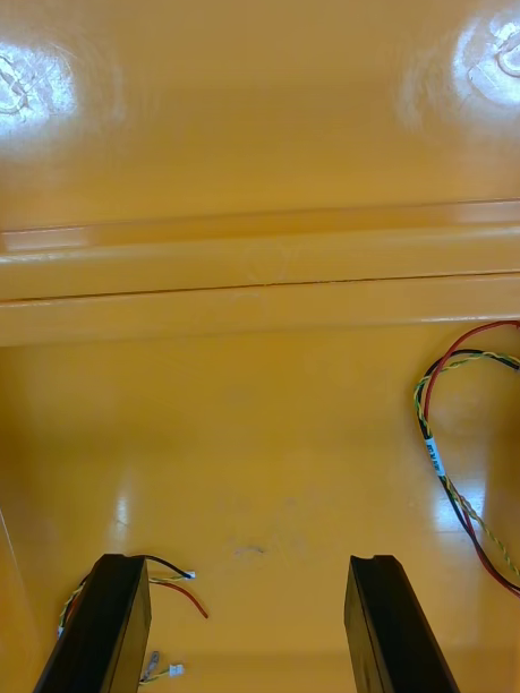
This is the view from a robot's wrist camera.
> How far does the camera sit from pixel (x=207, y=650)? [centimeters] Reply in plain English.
Pixel (x=207, y=650) appears at a camera distance of 27.6 cm.
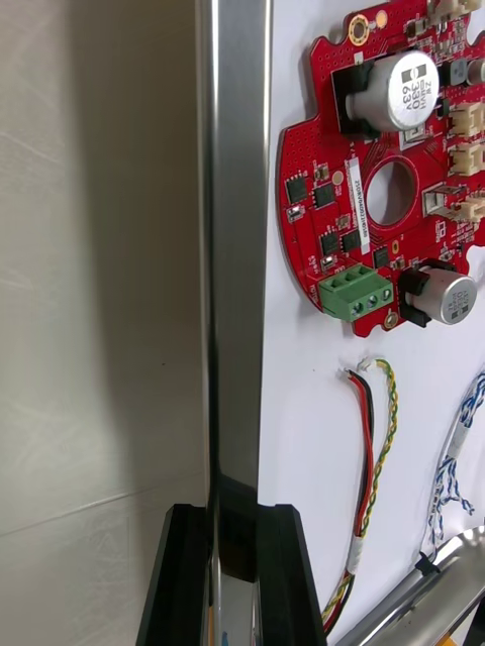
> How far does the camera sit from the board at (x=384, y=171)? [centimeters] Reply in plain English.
The board at (x=384, y=171) appears at a camera distance of 14.0 cm.
